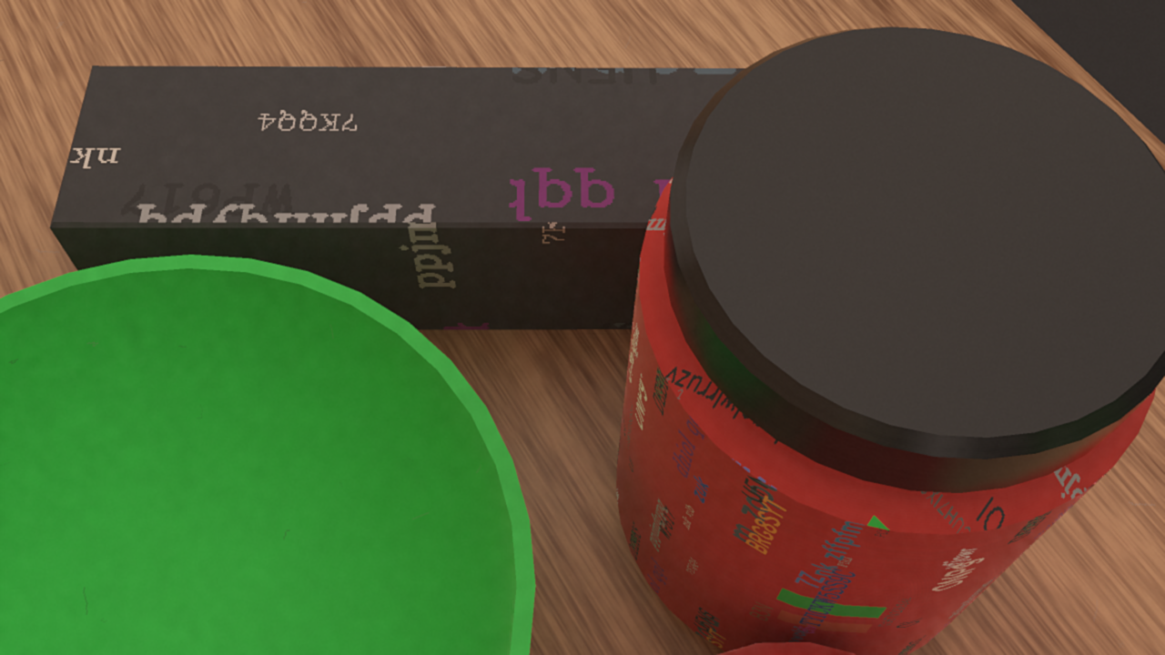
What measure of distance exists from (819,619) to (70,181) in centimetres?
16.8

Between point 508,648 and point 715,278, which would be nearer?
point 715,278

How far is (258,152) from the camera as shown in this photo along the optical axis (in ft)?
0.787

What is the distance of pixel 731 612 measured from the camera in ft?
0.681

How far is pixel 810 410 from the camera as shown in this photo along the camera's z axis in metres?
0.145

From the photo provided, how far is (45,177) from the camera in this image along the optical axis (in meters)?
0.288

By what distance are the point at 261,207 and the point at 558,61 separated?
10.8 centimetres

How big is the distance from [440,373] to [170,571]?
0.077 m

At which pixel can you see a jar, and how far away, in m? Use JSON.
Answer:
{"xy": [883, 336], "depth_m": 0.149}

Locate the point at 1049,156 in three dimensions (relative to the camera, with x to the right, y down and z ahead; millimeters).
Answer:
(66, -24, 164)

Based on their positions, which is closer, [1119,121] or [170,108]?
[1119,121]

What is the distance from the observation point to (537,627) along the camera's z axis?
0.769 feet

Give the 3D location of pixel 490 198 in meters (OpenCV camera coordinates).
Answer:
(-0.019, -0.026, 0.235)

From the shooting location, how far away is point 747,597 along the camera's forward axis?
0.197 metres

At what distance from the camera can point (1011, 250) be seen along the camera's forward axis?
156mm

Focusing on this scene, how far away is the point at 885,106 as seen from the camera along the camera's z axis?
16.8 cm

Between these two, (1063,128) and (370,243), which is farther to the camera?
(370,243)

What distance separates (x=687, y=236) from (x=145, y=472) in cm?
13.8
